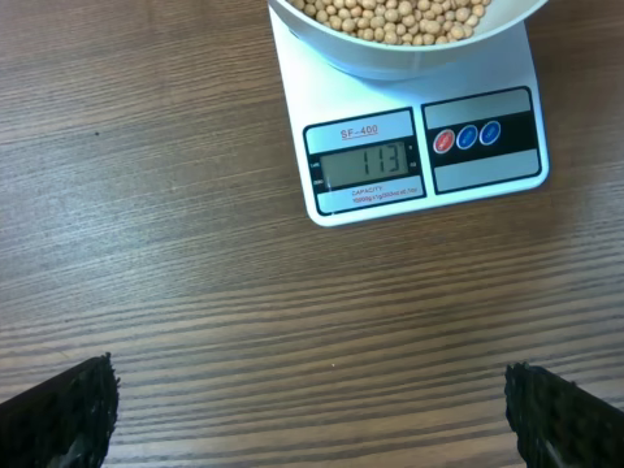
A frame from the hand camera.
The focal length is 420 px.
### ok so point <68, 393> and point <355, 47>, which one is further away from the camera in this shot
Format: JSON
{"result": "point <355, 47>"}

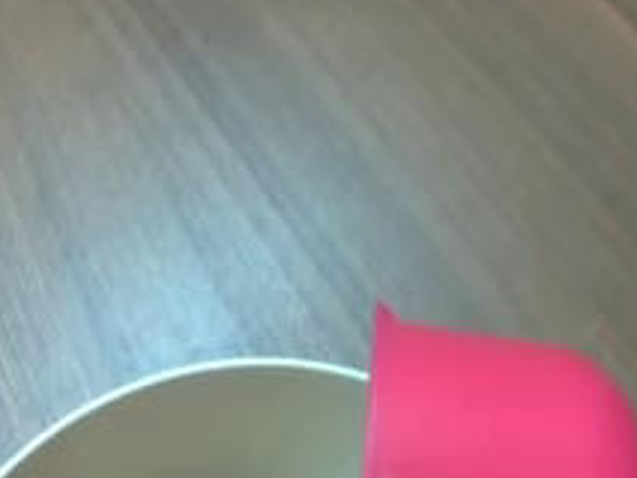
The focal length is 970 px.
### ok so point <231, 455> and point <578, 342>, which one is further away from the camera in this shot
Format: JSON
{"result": "point <578, 342>"}

